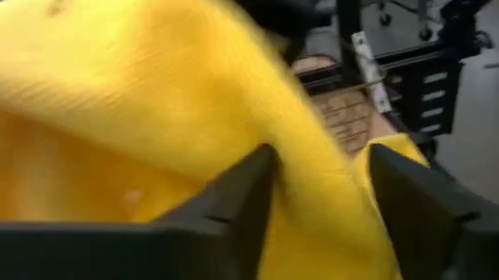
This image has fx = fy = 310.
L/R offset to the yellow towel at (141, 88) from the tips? From here, 57 mm left.
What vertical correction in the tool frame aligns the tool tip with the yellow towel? Target offset 28 mm up.
